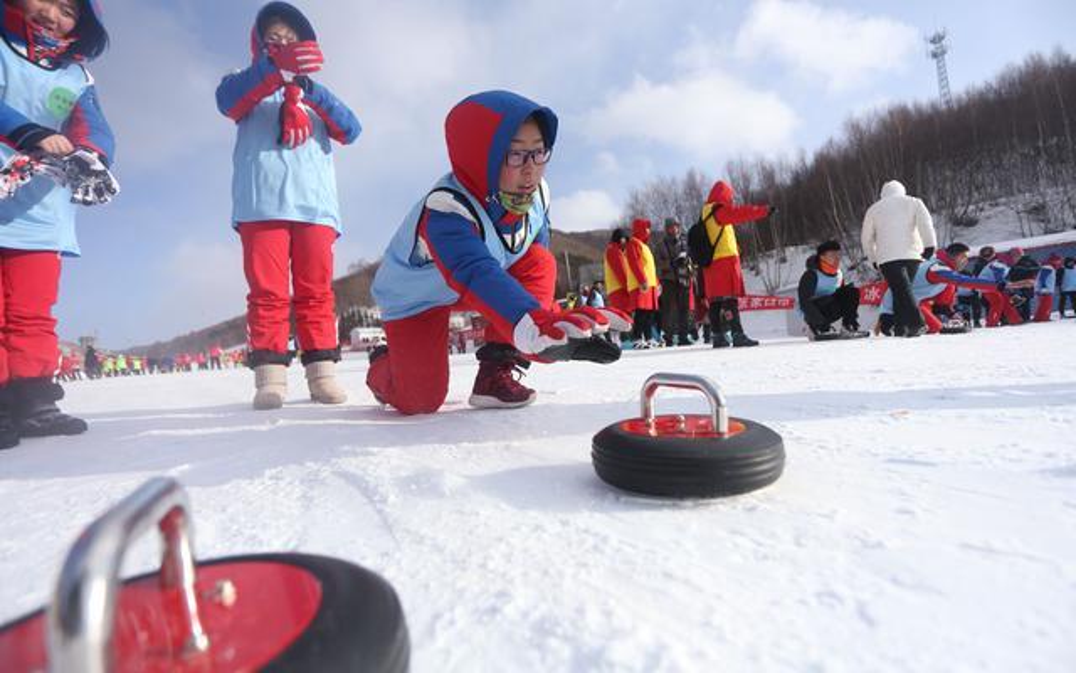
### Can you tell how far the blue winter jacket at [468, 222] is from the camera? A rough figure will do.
6 feet.

